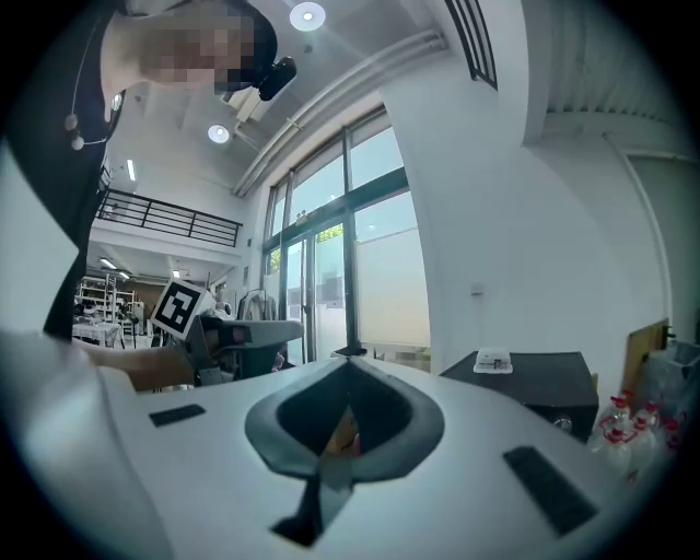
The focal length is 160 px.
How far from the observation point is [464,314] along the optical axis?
1036mm

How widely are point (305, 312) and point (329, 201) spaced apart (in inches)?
67.26

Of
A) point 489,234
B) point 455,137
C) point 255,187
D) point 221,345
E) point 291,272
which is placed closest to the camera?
point 221,345

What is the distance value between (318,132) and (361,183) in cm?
177.6

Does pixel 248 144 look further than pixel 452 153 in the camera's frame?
Yes

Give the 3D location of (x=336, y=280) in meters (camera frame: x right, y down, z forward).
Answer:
(-0.185, 0.045, 2.187)

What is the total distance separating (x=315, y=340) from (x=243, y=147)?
16.680ft

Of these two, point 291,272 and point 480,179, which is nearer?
point 480,179

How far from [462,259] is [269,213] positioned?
4083mm

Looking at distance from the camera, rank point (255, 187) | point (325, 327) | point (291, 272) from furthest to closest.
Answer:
1. point (255, 187)
2. point (291, 272)
3. point (325, 327)

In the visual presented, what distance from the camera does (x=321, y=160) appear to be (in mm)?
2913

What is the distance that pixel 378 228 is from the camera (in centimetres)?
191.4

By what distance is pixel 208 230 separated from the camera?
324.6 centimetres

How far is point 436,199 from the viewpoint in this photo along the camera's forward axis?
1240 mm

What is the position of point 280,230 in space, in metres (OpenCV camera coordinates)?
(-1.438, -0.972, 3.193)

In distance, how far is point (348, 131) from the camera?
256.5 cm

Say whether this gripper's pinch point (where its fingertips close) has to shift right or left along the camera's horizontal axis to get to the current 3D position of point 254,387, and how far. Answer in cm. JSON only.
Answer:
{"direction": "left", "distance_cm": 3.8}

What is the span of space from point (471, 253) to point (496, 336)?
0.62 meters

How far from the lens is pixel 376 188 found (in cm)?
189.1

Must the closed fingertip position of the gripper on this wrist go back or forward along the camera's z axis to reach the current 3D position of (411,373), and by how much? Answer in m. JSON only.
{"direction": "back", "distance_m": 0.028}

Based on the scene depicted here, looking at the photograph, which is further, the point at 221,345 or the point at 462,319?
the point at 462,319

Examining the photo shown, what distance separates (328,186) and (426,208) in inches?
75.14

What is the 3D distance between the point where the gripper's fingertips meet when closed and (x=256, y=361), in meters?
0.18

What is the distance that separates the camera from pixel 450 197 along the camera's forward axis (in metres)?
1.17

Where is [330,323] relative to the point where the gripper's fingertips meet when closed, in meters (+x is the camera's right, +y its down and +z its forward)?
(-0.256, 0.574, 2.081)

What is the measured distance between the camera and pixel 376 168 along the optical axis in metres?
2.06

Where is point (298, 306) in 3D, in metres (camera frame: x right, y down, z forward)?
(-0.846, 0.482, 2.588)
